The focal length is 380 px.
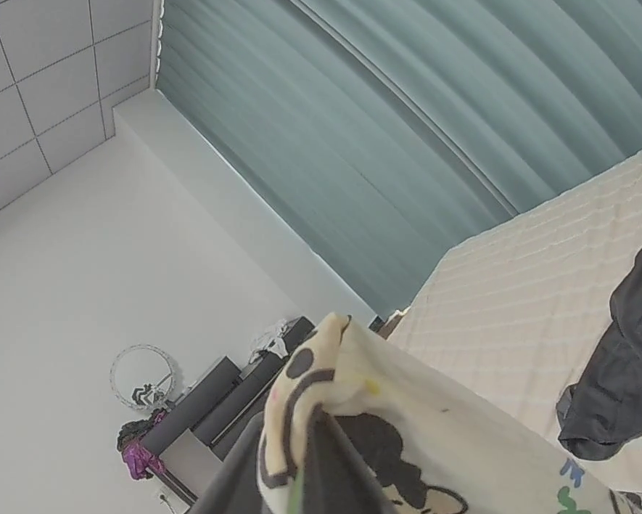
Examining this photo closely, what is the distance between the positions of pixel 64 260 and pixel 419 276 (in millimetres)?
2767

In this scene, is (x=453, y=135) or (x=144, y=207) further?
(x=144, y=207)

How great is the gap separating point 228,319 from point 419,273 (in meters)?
1.572

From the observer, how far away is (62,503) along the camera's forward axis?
85.55 inches

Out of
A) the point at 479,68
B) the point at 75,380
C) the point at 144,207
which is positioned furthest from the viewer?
the point at 144,207

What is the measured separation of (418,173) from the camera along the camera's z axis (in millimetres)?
1959

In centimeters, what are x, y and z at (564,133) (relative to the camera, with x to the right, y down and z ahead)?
(100.4, -47.3, 134.2)

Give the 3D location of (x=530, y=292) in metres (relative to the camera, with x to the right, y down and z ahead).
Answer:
(0.594, 0.110, 1.003)

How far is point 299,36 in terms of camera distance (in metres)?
1.796

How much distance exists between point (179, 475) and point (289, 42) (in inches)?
114.02

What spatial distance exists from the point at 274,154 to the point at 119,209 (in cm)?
147.9

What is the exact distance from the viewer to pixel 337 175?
2377mm

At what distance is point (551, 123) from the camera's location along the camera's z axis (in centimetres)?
134.9

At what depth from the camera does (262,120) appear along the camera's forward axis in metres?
2.462

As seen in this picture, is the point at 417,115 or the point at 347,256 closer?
the point at 417,115

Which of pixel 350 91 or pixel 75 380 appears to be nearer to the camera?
pixel 350 91

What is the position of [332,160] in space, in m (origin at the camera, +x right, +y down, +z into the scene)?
(0.079, -0.601, 2.314)

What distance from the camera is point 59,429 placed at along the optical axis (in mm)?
2320

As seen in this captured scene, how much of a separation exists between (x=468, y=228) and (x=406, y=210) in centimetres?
38.8

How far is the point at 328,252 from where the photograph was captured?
3057 mm

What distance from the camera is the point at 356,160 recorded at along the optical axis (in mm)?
2182

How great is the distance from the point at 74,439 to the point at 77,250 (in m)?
1.505

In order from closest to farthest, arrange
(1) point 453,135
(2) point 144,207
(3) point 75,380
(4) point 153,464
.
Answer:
(1) point 453,135 < (4) point 153,464 < (3) point 75,380 < (2) point 144,207
